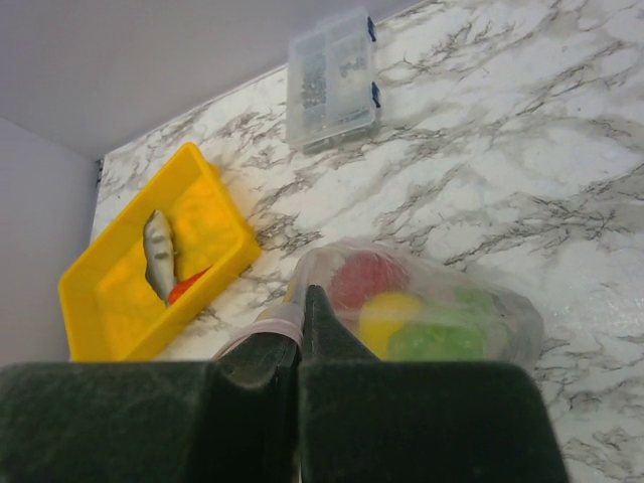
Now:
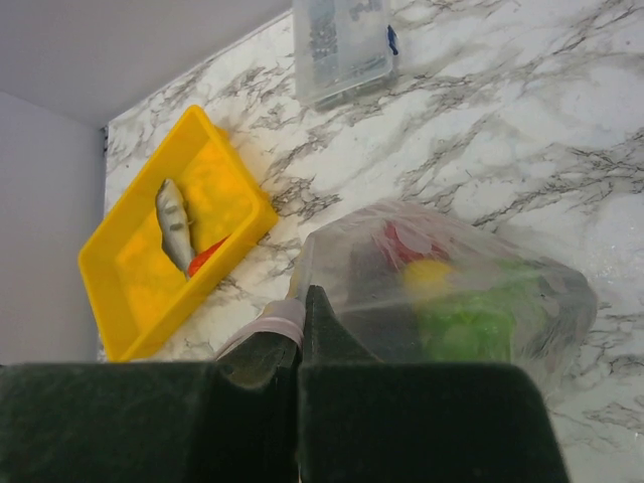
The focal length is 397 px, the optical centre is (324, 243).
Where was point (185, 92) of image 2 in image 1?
[182, 130]
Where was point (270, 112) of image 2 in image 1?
[260, 153]
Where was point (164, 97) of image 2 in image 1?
[162, 134]
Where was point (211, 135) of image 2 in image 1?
[204, 170]
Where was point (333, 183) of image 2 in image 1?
[316, 221]
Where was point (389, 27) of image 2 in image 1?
[373, 83]
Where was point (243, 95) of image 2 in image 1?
[236, 136]
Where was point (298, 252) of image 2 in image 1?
[278, 284]
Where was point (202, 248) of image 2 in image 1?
[185, 277]
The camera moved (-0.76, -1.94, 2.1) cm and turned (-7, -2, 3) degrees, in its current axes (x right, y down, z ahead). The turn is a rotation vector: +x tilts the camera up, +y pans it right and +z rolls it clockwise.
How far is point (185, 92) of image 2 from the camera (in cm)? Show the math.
Match in image 1: (182, 130)
Lens distortion: small
Without the rotation = (182, 130) rotated by (7, 2, -3) degrees = (185, 85)
Disparity in y = 85 − 92 = -7 px, too small to triangulate
Depth by eye ≈ 73.1 cm
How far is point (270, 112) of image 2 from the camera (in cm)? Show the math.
Match in image 1: (260, 153)
Lens distortion: small
Without the rotation = (260, 153) rotated by (7, 2, -3) degrees = (266, 104)
Disparity in y = 104 − 112 = -8 px, too small to triangulate
Depth by eye ≈ 60.9 cm
